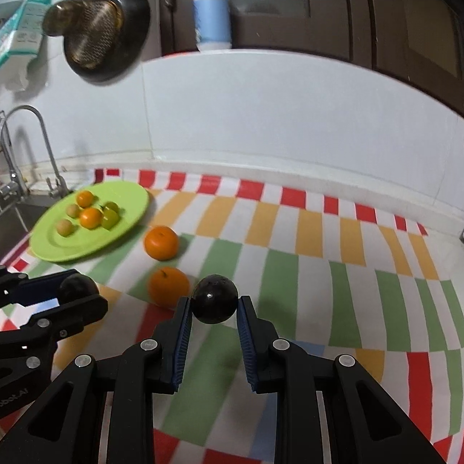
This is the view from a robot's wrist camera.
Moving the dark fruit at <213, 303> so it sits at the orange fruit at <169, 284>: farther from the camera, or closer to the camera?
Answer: farther
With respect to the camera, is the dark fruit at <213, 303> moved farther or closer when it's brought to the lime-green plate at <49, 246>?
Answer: farther
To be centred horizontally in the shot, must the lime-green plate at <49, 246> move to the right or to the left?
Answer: right
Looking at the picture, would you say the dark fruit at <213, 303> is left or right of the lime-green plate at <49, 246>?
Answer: right
